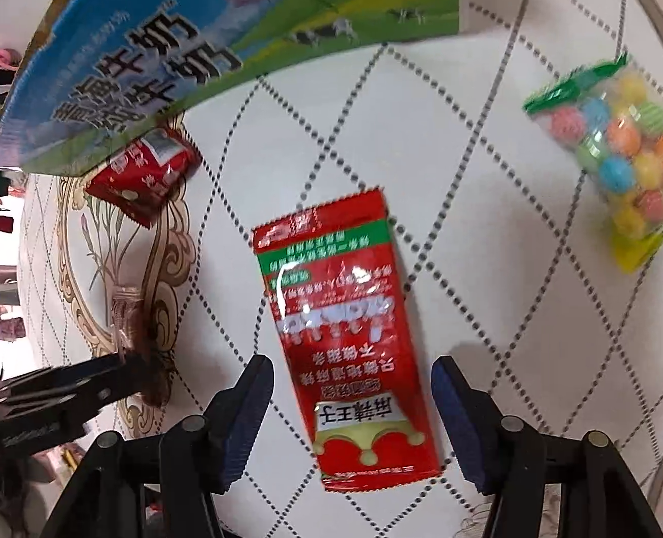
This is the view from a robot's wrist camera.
Need the closer of pixel x=221, y=445 and pixel x=343, y=446 to the camera.
pixel x=221, y=445
Give me the depth of the long red snack packet near x=343, y=341. Use centimetres. Number only.
12.6
depth from camera for pixel x=369, y=246
Use centimetres. Number only.
12.1
Which would the camera see as farther away: pixel x=403, y=468 or pixel x=449, y=377?
pixel x=403, y=468
